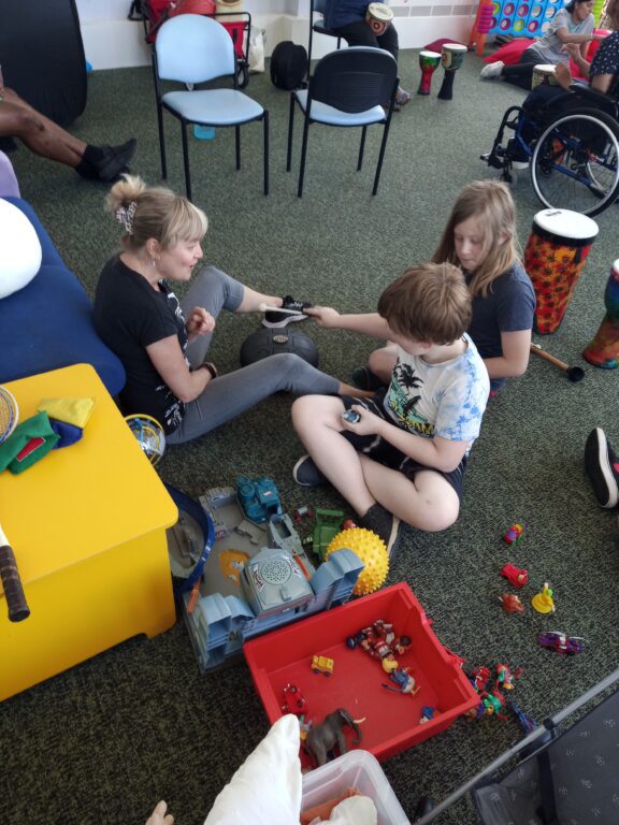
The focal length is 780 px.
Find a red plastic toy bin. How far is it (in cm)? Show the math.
Location: (363, 671)
Edges: (243, 648), (477, 695)
Apparent span = sqrt((477 - 243)^2 + (695 - 648)^2) = 239 px
Physical span: about 49.7 cm
Depth = focal length * physical span / apparent span = 780 * 49.7 / 239 = 162.2 cm
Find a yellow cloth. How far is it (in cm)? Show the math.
Location: (69, 409)
Edges: (38, 406), (91, 411)
Apparent span = sqrt((91 - 38)^2 + (411 - 406)^2) = 53 px
Physical span: about 10.2 cm
Depth = focal length * physical span / apparent span = 780 * 10.2 / 53 = 150.1 cm
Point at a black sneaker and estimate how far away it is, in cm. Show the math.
Location: (384, 527)
Edges: (370, 507), (398, 549)
Apparent span = sqrt((398 - 370)^2 + (549 - 507)^2) = 50 px
Physical span: about 12.1 cm
Depth = focal length * physical span / apparent span = 780 * 12.1 / 50 = 188.8 cm
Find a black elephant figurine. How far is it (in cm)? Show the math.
Location: (330, 735)
Edges: (310, 753), (351, 717)
Apparent span = sqrt((351 - 310)^2 + (753 - 717)^2) = 55 px
Physical span: about 10.6 cm
Depth = focal length * physical span / apparent span = 780 * 10.6 / 55 = 150.3 cm
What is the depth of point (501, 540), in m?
1.948
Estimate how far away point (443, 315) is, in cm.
156.2
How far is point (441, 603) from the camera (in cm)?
180.1
